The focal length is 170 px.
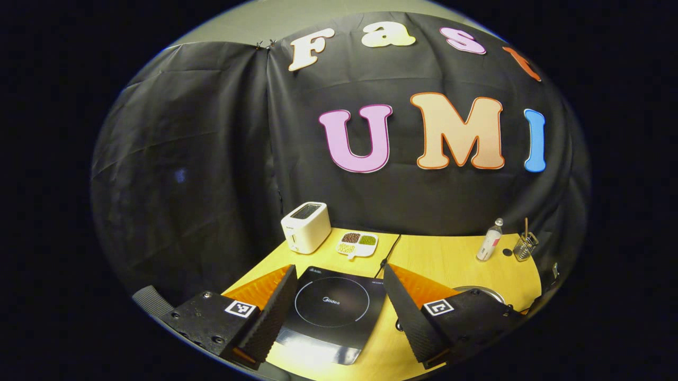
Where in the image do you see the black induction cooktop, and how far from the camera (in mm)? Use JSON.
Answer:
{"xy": [330, 307], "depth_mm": 338}

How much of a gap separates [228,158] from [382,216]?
72.4cm

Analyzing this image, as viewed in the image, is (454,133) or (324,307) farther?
(454,133)

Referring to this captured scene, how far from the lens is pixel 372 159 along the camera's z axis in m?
0.640

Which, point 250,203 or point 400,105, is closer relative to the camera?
point 400,105

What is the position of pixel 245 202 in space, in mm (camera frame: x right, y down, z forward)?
(-426, 49, 670)

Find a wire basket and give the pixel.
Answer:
[525,246]

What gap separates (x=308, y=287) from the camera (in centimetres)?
41.3

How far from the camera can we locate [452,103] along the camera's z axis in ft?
1.369

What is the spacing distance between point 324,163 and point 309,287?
0.555m

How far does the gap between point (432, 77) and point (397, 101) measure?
0.189 m

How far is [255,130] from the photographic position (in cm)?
67.9

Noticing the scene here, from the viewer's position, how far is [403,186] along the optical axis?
63.7 centimetres

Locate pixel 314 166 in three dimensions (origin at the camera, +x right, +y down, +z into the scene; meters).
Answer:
(-0.121, -0.136, 0.754)

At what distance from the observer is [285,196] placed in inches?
33.22

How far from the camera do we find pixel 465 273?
39.1 cm

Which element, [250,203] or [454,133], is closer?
[454,133]

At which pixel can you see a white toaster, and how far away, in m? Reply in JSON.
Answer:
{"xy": [306, 226], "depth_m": 0.589}

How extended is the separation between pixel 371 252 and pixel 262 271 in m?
0.425

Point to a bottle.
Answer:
(490,241)

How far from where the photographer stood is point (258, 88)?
61.8cm
